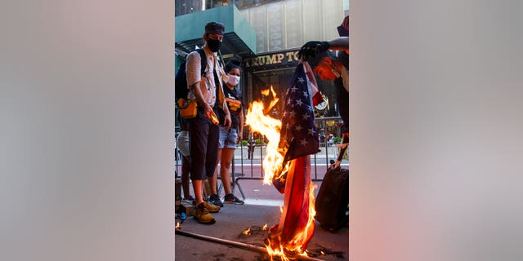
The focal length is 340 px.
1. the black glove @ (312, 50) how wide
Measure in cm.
approx. 11.3 centimetres
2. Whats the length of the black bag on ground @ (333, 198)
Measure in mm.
approx. 676 millimetres
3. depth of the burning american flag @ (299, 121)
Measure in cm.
approx. 218.9 centimetres
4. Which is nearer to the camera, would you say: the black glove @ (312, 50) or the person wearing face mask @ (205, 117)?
the black glove
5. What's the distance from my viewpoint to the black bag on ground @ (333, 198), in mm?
approx. 2735 millimetres
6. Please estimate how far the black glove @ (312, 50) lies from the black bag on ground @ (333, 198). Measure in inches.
approx. 47.7 inches
